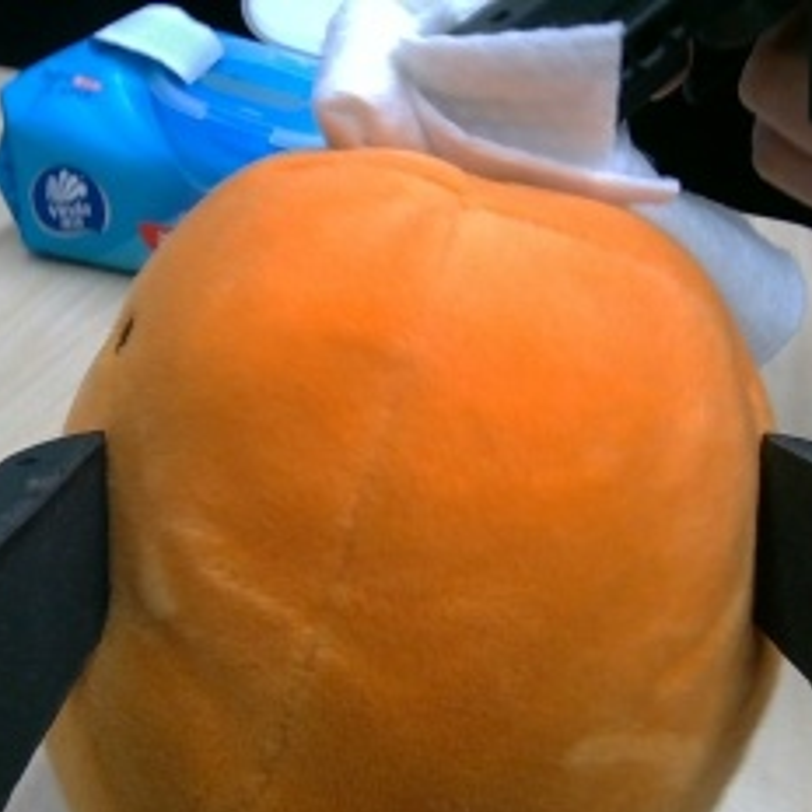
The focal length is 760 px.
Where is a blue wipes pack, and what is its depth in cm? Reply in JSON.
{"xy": [166, 99], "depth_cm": 28.7}
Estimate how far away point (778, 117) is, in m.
0.16
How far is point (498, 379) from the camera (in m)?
0.07
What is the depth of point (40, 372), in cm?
26.4
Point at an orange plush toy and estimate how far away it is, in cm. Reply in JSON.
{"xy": [425, 400], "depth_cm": 7.3}
